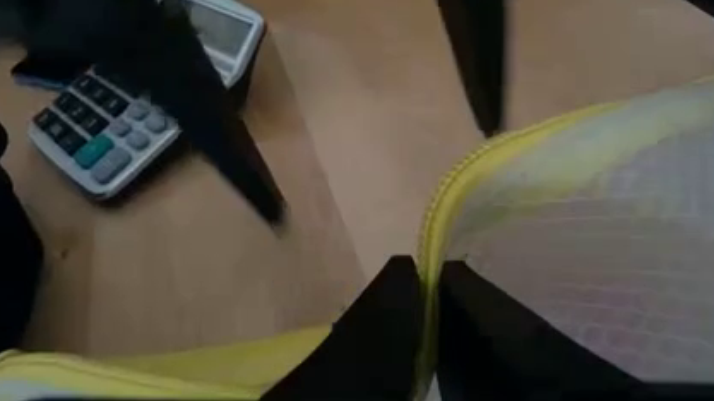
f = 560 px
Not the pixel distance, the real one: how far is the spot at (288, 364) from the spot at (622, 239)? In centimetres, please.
About 14.7 cm.
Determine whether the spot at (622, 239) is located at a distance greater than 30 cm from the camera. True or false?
False
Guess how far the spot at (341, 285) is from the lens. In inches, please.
Roughly 9.8 in from the viewpoint.
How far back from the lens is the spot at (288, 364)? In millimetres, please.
Around 224 mm.
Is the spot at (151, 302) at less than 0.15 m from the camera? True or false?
False
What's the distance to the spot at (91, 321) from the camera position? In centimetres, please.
Its depth is about 26.3 cm.
